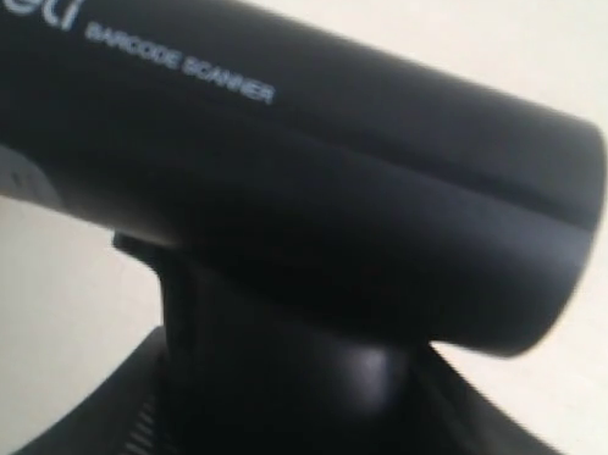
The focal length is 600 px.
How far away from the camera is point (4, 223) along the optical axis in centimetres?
20.6

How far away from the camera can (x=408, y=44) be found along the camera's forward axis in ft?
0.857

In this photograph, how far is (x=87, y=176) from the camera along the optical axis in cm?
7.7

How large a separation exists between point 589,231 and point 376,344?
3.3cm

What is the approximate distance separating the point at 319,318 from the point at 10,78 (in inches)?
2.04

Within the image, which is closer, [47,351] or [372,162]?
[372,162]

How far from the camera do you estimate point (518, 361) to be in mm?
227

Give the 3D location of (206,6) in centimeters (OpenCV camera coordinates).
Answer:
(-1.3, -2.9, 7.9)

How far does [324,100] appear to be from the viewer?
7.7 centimetres

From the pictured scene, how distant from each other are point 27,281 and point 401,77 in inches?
6.50

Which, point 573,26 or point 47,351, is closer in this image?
point 47,351

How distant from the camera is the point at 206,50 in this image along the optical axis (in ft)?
0.247

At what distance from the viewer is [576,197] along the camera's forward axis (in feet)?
0.265

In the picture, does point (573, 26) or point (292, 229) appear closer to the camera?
point (292, 229)

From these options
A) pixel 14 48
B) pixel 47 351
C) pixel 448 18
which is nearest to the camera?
pixel 14 48

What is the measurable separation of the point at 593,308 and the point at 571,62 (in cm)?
11.1

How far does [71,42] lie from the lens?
0.072 m

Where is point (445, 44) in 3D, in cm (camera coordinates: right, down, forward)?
(6.2, -8.0, 26.5)

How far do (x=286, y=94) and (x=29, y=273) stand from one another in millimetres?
159

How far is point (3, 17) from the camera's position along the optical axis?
0.234 ft

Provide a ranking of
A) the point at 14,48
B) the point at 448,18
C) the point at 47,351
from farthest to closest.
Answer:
the point at 448,18
the point at 47,351
the point at 14,48

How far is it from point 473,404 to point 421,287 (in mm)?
21

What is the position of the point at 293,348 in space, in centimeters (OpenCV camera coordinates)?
(-0.2, 1.8, 8.8)
